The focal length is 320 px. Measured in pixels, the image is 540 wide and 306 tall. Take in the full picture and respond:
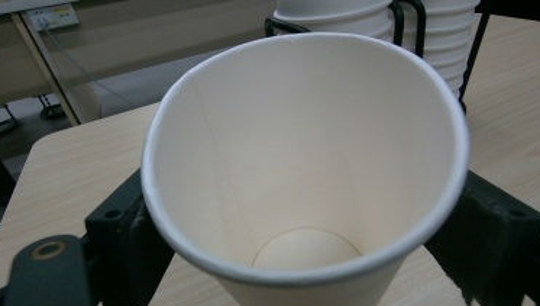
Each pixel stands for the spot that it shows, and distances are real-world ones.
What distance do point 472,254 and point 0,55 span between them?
1699mm

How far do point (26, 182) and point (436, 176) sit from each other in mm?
394

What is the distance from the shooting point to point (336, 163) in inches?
4.73

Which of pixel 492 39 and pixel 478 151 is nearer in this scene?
pixel 478 151

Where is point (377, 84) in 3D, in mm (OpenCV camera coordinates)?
(30, -19, 88)

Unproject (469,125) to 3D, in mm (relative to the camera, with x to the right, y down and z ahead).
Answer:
(203, -28, 315)

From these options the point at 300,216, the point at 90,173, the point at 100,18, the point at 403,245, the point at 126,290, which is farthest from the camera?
the point at 100,18

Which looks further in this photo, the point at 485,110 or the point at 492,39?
the point at 492,39

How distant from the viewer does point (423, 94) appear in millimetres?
75

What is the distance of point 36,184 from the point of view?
0.324 meters

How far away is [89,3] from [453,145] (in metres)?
1.592

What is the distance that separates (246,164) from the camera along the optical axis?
116mm

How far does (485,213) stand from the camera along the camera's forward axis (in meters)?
0.068

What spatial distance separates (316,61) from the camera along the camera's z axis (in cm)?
9.6

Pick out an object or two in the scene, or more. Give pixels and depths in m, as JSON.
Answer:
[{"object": "tabletop", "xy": [523, 122], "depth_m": 0.309}, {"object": "paper cup", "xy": [307, 166], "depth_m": 0.128}]

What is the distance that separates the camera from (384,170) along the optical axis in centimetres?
9.6

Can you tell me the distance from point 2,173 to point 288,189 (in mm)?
1328

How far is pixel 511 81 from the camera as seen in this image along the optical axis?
15.05 inches
